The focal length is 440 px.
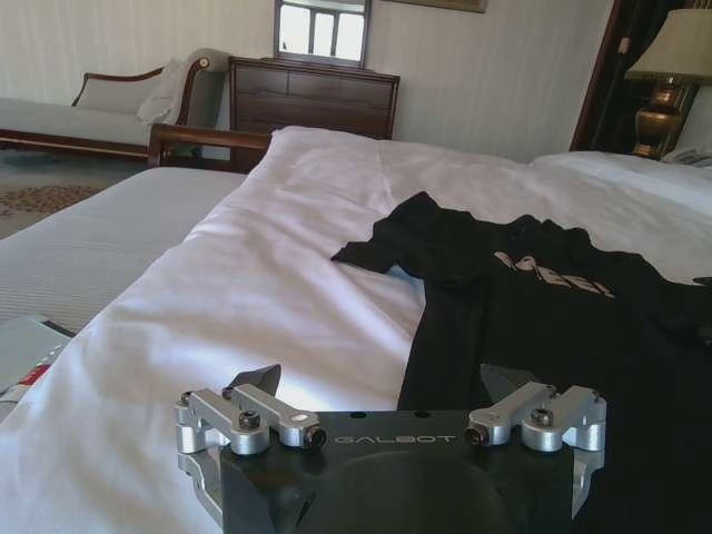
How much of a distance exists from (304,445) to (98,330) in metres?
0.294

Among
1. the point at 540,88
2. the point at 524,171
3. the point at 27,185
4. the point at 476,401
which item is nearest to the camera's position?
the point at 476,401

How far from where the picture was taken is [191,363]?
32.5 cm

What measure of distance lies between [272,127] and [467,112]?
1.565 meters

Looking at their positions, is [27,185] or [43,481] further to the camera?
[27,185]

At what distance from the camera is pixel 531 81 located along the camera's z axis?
3409mm

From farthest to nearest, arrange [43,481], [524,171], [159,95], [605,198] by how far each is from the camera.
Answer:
[159,95] → [524,171] → [605,198] → [43,481]

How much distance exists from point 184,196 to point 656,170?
140.4cm

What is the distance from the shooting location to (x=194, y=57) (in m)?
2.646

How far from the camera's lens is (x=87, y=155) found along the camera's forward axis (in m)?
2.848

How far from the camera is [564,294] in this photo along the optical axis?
0.507 m

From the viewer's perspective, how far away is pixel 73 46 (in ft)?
10.444

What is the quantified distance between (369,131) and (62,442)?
304.9 cm

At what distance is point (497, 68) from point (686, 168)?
2.268 metres

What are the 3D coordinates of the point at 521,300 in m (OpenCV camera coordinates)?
(0.170, 0.029, 0.455)

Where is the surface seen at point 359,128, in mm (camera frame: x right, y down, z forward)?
(16, -1017, 3069)

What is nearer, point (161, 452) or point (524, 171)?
point (161, 452)

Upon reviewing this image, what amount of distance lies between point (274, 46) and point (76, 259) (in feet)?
9.477

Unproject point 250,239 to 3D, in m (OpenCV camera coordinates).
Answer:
(-0.133, -0.042, 0.547)

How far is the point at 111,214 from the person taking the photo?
3.562ft

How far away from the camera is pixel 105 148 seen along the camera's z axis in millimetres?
2812

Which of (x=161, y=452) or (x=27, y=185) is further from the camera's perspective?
(x=27, y=185)

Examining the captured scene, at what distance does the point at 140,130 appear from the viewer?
2.808m
